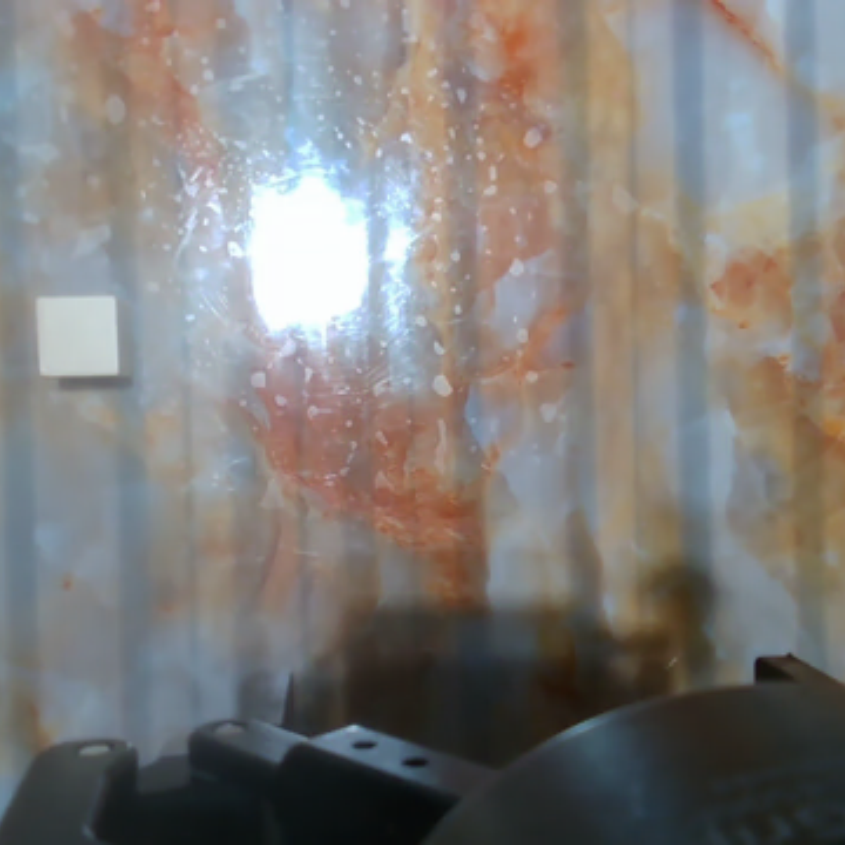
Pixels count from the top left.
Q: What gripper opening do I need for the small block, in cm?
A: Close to 3.0 cm.
Q: how far away is the small block from the camera in this shot
Measure in cm.
A: Roughly 39.9 cm.
